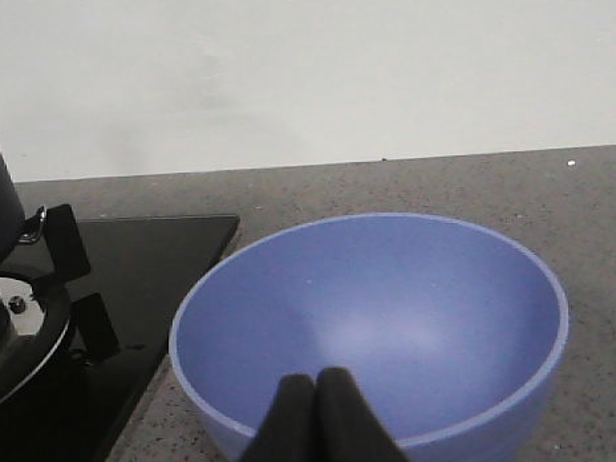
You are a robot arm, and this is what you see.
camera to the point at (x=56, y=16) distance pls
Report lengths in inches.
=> About 22.0 in.
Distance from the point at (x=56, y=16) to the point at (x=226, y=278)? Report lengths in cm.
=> It comes to 38.1 cm.
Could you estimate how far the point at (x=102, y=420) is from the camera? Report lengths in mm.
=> About 313 mm from the camera.
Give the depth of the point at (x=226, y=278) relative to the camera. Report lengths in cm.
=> About 28.7 cm.
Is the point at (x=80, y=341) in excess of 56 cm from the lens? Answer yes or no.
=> no
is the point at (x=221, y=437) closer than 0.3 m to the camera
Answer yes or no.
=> yes
